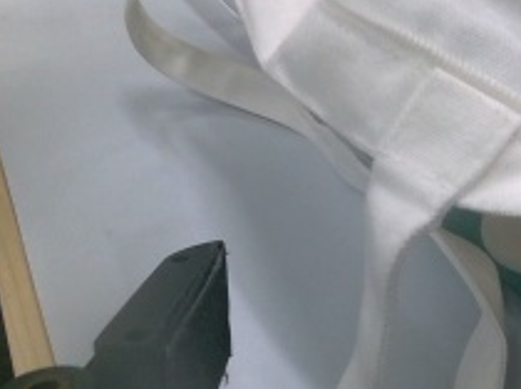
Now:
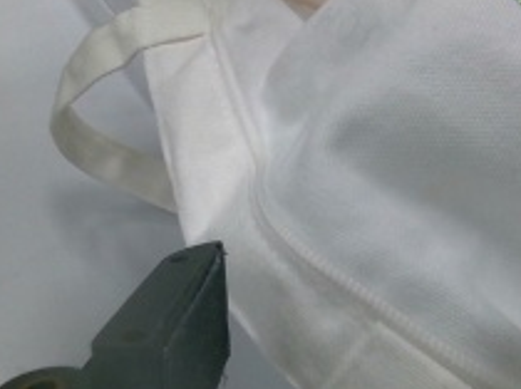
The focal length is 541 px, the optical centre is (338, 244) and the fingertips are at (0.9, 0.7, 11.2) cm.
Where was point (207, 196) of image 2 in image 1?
[277, 27]
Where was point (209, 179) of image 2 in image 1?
[278, 15]
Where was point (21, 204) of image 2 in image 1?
[98, 105]
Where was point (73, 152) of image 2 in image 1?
[143, 48]
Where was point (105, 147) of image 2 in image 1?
[173, 46]
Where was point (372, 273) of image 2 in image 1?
[431, 26]
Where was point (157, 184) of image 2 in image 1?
[222, 79]
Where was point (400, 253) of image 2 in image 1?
[455, 7]
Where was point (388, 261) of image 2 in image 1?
[444, 14]
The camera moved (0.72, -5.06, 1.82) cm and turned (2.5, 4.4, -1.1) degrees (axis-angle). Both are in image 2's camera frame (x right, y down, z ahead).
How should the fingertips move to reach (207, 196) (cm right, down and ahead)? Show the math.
Same point in image 1: (277, 27)
Lens distortion: small
Corrected for the turn = (277, 27) rotated by (-2.5, -4.4, 1.1) degrees = (240, 50)
Disparity in y = 50 − 196 = -146 px
Pixels from centre = 50 − 244 = -194 px
Depth = (focal length × move down − pixels from centre × move ahead) / disparity = (541 × (-5.06) − (-194) × 1.82) / (-146) = (-2737.46 − (-353.08)) / (-146) = -2384.38 / (-146) = 16.3 cm
Right of the camera = (x − centre x) × depth / focal length = (207 − 338) × 16.3 / 541 = -3.9 cm
Down from the camera = (y − centre y) × depth / focal length = (196 − 244) × 16.3 / 541 = -1.4 cm
Offset = (right, down, depth) − fingertips = (-3.9, -1.4, 16.3) − (0.9, 0.7, 11.2) = (-4.8, -2.1, 5.1) cm
Would closing now pinch that exact spot? no
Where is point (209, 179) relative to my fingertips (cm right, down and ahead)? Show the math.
Same point in image 1: (278, 15)
Lens distortion: small
Corrected for the turn = (278, 15) rotated by (-2.5, -4.4, 1.1) degrees = (241, 38)
Disparity in y = 38 − 179 = -141 px
Pixels from centre = 38 − 244 = -206 px
Depth = (focal length × move down − pixels from centre × move ahead) / disparity = (541 × (-5.06) − (-206) × 1.82) / (-141) = (-2737.46 − (-374.92)) / (-141) = -2362.54 / (-141) = 16.8 cm
Right of the camera = (x − centre x) × depth / focal length = (209 − 338) × 16.8 / 541 = -4.0 cm
Down from the camera = (y − centre y) × depth / focal length = (179 − 244) × 16.8 / 541 = -2.0 cm
Offset = (right, down, depth) − fingertips = (-4.0, -2.0, 16.8) − (0.9, 0.7, 11.2) = (-4.9, -2.7, 5.6) cm
Would closing now pinch that exact spot? no
